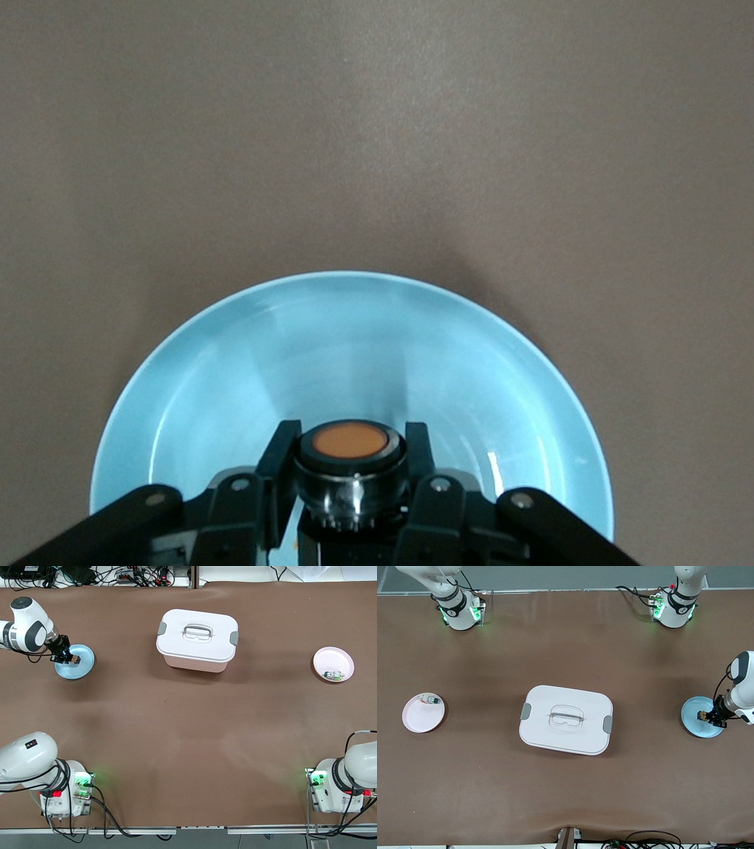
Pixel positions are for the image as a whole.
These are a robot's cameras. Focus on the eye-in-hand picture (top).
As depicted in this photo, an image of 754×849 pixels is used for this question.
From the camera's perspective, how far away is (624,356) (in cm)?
17.5

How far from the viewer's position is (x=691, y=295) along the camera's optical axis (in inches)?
6.78

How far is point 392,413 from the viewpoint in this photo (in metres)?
0.177

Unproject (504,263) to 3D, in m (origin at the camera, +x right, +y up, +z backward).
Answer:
(0.048, 0.007, -0.173)

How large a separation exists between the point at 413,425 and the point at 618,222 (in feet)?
0.347

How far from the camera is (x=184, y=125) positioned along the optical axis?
0.172m

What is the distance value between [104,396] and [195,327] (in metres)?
0.056

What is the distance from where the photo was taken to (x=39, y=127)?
0.569ft

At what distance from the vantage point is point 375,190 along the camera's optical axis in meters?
0.172

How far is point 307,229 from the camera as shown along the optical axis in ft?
0.571

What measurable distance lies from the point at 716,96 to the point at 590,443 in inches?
5.21

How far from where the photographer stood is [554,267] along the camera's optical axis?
173 mm

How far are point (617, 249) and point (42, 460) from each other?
241 millimetres

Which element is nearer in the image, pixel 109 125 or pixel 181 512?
pixel 181 512

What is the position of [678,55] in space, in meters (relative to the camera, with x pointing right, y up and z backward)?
(0.108, 0.082, -0.165)

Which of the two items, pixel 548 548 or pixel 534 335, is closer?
pixel 548 548

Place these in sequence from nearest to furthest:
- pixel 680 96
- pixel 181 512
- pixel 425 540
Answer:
pixel 425 540 → pixel 181 512 → pixel 680 96

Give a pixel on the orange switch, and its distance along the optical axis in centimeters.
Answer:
(348, 442), 14.3 centimeters
